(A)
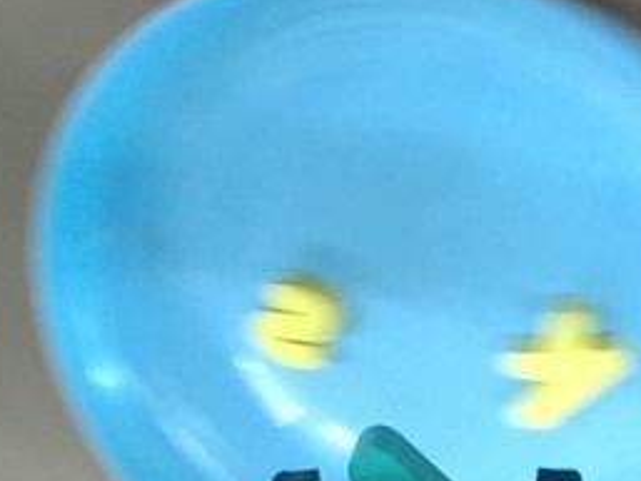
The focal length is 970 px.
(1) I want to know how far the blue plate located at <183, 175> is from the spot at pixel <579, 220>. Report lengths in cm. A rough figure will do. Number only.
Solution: 10
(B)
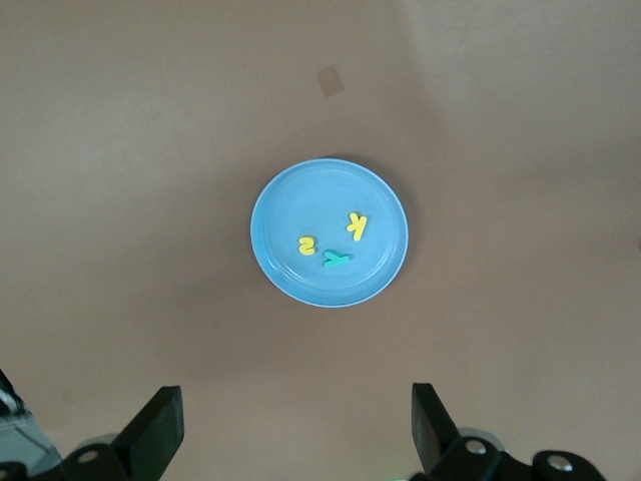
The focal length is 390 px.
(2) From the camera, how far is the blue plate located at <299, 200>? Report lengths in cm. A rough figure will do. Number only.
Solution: 49
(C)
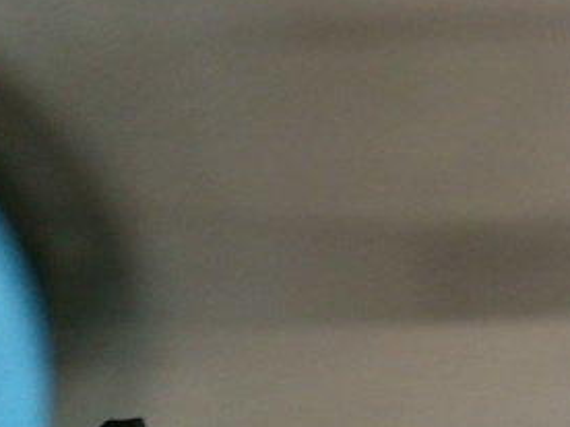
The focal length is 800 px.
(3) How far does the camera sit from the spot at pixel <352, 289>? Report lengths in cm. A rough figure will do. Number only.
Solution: 23
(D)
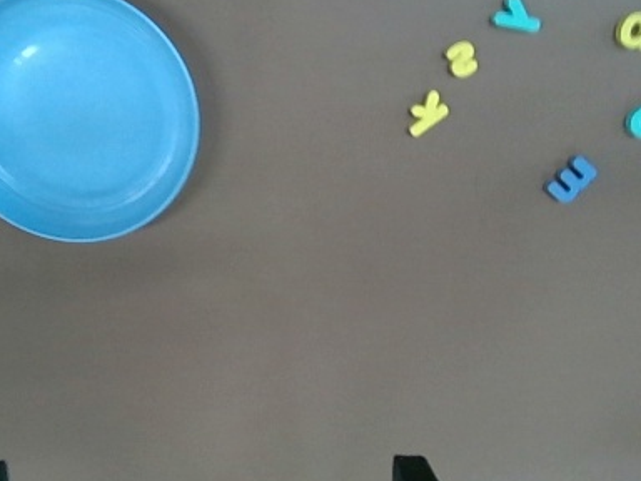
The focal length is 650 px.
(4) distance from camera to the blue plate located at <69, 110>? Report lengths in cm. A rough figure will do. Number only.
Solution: 48
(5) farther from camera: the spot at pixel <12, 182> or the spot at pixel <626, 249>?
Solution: spot at pixel <626, 249>
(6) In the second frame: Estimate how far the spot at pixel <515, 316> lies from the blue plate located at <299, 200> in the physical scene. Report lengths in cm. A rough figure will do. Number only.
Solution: 33
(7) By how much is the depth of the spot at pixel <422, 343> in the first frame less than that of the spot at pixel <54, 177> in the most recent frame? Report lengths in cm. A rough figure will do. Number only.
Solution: 25
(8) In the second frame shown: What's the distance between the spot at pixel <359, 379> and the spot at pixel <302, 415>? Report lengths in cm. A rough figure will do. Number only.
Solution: 12
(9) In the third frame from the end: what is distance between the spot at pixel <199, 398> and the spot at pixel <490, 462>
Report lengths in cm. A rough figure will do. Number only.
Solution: 62
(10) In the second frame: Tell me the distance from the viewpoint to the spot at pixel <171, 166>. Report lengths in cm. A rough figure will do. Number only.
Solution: 50
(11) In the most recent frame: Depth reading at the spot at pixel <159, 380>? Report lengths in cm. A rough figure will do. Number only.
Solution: 59
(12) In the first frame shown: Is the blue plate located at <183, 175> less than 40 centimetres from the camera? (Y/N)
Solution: Y
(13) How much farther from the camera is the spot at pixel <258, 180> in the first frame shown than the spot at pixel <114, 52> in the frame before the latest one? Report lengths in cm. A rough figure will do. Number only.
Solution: 4
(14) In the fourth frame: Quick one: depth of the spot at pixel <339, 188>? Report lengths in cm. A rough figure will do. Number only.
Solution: 54
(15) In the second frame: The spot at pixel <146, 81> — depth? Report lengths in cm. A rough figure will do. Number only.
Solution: 46
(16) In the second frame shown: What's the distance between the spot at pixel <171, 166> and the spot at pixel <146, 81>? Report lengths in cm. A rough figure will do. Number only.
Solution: 10
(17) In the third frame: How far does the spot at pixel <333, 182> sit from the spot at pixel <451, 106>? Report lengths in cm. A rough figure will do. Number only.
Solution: 4
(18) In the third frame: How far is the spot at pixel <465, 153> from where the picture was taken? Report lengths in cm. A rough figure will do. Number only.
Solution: 20
